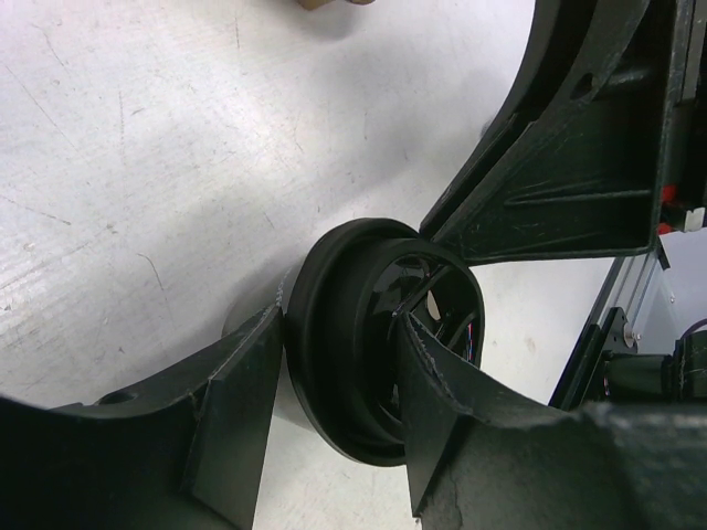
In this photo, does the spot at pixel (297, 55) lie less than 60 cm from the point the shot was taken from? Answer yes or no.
Yes.
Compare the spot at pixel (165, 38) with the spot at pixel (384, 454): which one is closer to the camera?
The spot at pixel (384, 454).
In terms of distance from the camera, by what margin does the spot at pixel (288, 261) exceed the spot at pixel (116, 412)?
18.3 cm.
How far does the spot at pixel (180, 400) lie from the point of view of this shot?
7.2 cm.
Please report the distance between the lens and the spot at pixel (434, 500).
7.4 cm.
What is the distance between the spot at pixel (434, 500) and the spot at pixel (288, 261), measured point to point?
18.3 cm.
